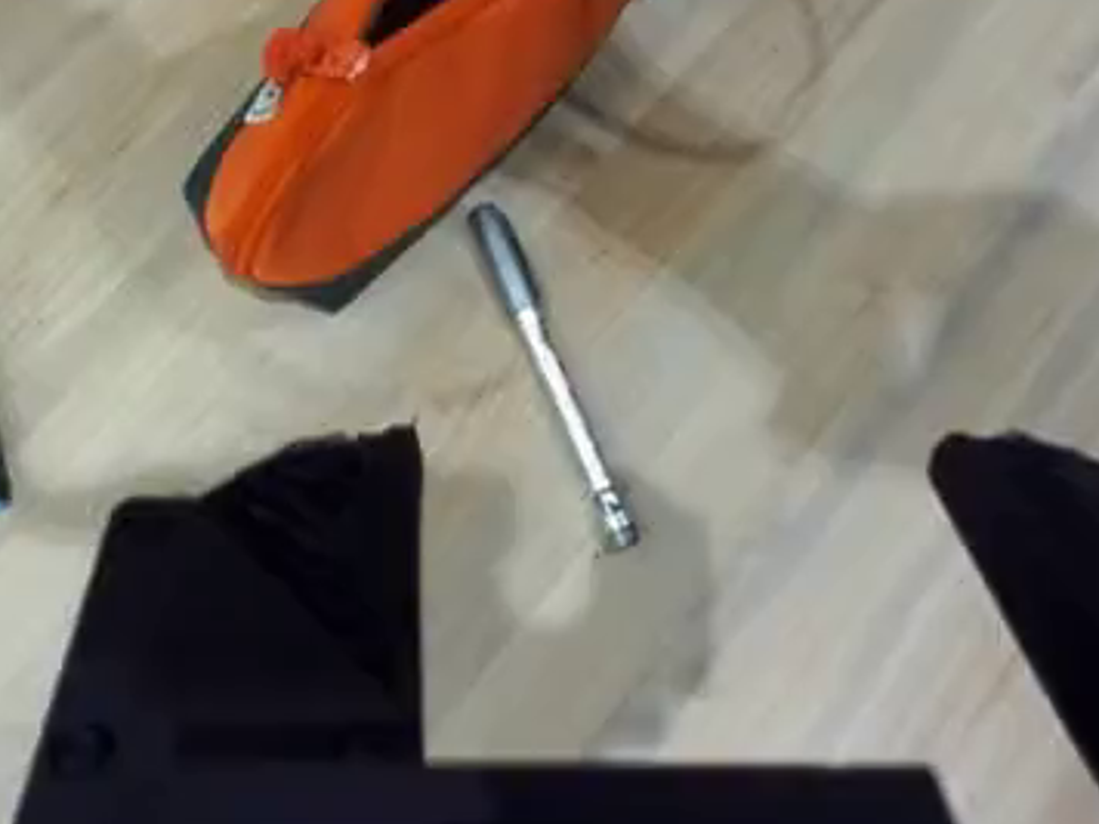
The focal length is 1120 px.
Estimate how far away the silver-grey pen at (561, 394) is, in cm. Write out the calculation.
True span ≈ 14.1 cm
Opposite edges: (482, 208), (628, 549)
Span in the image = √((628 − 482)² + (549 − 208)²) = 371 px
Depth = focal length × true span / span in the image = 1120 × 14.1 / 371 = 42.6 cm
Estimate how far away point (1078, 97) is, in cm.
48.8
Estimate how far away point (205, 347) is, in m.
0.422
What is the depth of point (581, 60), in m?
0.421
